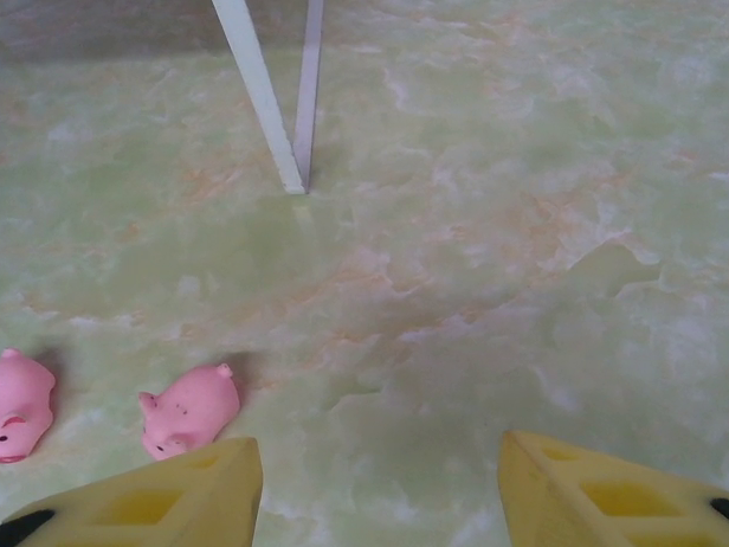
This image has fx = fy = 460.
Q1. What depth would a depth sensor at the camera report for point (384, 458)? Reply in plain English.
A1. It's roughly 8.1 inches from the lens.

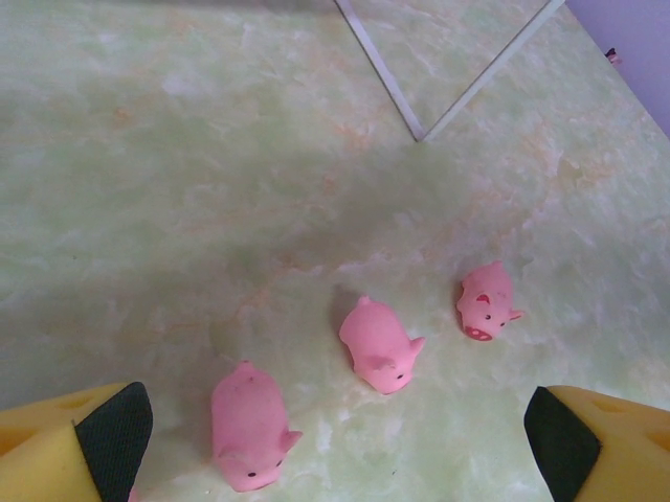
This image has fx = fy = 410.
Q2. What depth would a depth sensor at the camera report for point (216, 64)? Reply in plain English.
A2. It's roughly 10.5 inches from the lens.

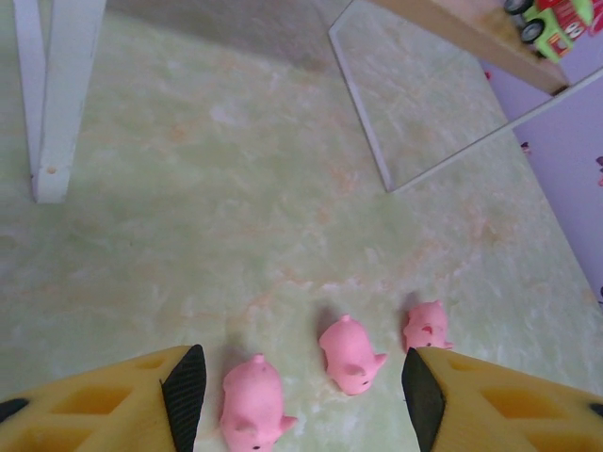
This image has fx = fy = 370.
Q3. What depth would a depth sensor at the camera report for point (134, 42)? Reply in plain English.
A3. It's roughly 9.8 inches from the lens.

